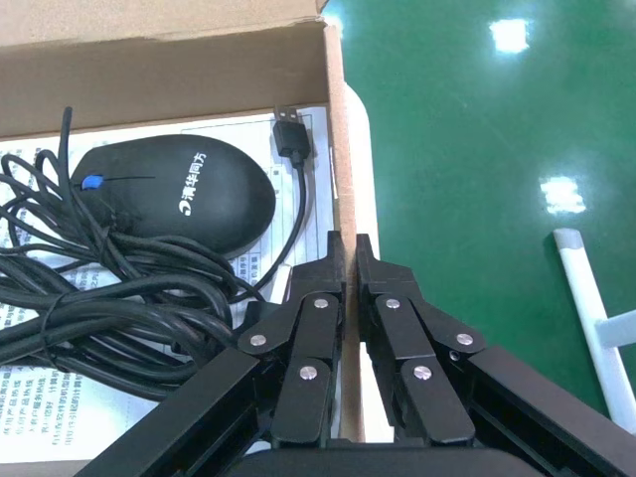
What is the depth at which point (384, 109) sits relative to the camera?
3.381ft

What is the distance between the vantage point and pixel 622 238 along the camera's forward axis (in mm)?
946

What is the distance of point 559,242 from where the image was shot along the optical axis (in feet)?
3.07

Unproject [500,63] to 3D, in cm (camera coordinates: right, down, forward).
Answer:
(46.4, -44.6, 109.1)

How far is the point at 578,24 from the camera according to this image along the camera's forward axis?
45.23 inches

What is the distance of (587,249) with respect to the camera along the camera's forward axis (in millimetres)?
935

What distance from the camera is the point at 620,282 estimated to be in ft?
3.00

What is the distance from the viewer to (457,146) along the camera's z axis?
100.6 centimetres

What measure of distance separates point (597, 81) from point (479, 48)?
311mm

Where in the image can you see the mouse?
[175,194]

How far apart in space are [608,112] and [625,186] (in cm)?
20.1

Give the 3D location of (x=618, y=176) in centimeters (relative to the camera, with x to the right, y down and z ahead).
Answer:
(70.8, -14.6, 100.0)

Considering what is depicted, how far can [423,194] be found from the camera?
96.2cm

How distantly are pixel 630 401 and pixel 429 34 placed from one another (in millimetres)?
946

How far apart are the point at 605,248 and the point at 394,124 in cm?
54.7
